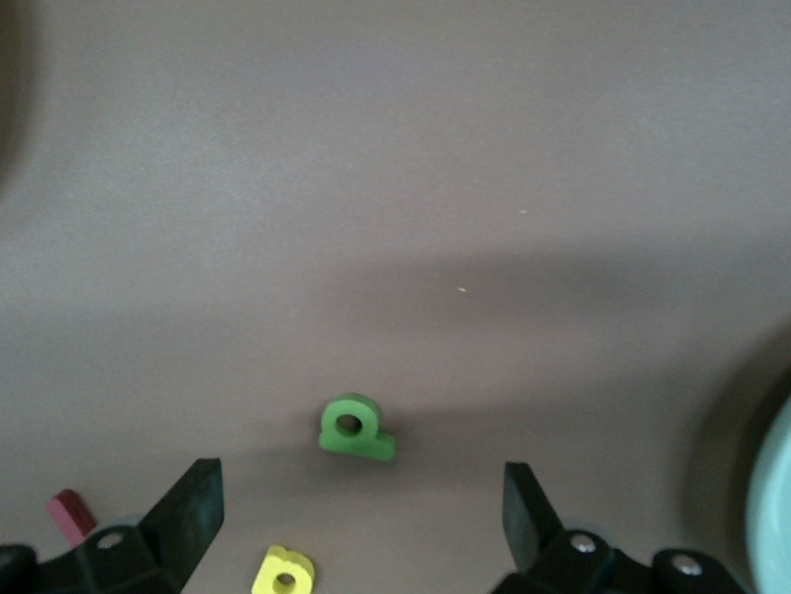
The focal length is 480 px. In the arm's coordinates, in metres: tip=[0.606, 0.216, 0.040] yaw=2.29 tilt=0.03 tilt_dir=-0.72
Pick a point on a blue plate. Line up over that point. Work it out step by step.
Blue plate: pixel (770, 483)
Spot straight below the gripper: (374, 429)
Gap right in the image ≈ 0.153 m
Gap up in the image ≈ -0.015 m
Image right, in the arm's axes = (cos(yaw), sin(yaw)) = (cos(2.29), sin(2.29)) = (-0.659, 0.752)
Image up, in the arm's axes = (-sin(yaw), cos(yaw)) = (-0.752, -0.659)
Move = gap right × image right + gap up × image up = 0.153 × (-0.659, 0.752) + (-0.015) × (-0.752, -0.659) = (-0.090, 0.125) m
New position = tip + move = (0.606, 0.216) + (-0.090, 0.125) = (0.516, 0.341) m
Length of the move = √((-0.090)² + 0.125²) = 0.154 m
Already lined up (within 0.02 m)? 0.154 ≥ 0.02, so no
